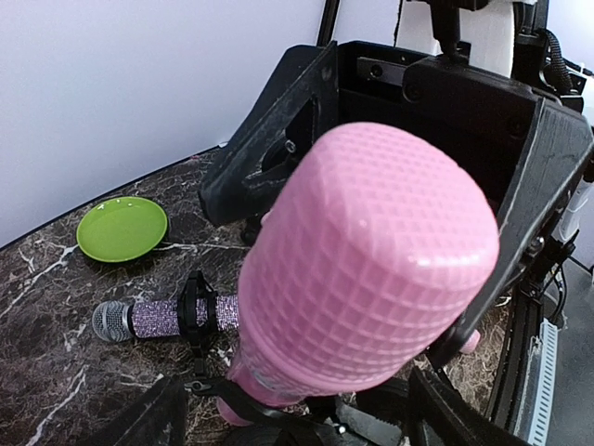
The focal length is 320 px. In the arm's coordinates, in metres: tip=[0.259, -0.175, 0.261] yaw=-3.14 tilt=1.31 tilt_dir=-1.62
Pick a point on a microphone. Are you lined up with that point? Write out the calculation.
Microphone: pixel (376, 246)
Going straight down, the gripper lands at: (297, 393)
Error right in the picture: about -0.002 m
Error up in the picture: about -0.005 m (as if seen from straight overhead; perspective puts the point's pixel above the landing spot)
Picture right, in the arm's axes = (cos(yaw), sin(yaw)) = (cos(-3.14), sin(-3.14)) = (-1.000, -0.002)
Picture up, in the arm's axes = (-sin(yaw), cos(yaw)) = (0.002, -1.000)
Move = error right * picture right + error up * picture up = -0.002 * (-1.000, -0.002) + (-0.005) * (0.002, -1.000) = (0.002, 0.005) m
Target = tip + move = (0.259, -0.175) + (0.002, 0.005) = (0.261, -0.170) m
Length of the move = sqrt(0.002^2 + 0.005^2) = 0.005 m
Lined up (within 0.02 m)? 0.005 < 0.02, so yes
